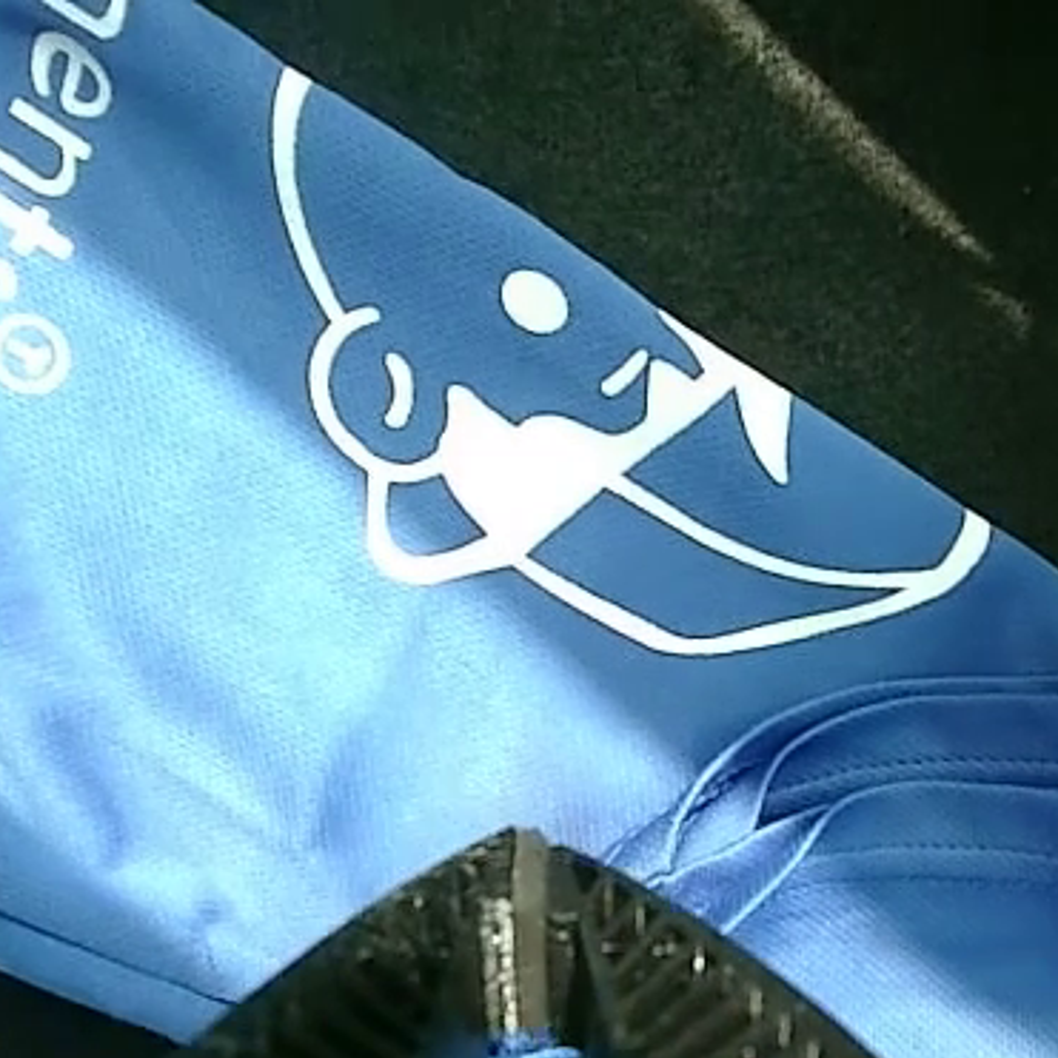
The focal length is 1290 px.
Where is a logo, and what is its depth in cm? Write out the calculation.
Pixel: (497, 386)
Opposite edges: (457, 581), (641, 303)
Size in pixels = √((641 − 457)² + (581 − 303)²) = 333 px
Physical size ≈ 5.8 cm
Depth = focal length × physical size / size in pixels = 1290 × 5.8 / 333 = 22.5 cm
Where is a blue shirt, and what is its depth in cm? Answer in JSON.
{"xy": [212, 526], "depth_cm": 22.5}
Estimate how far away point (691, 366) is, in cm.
22.5
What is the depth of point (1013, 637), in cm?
23.1
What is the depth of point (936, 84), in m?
0.229
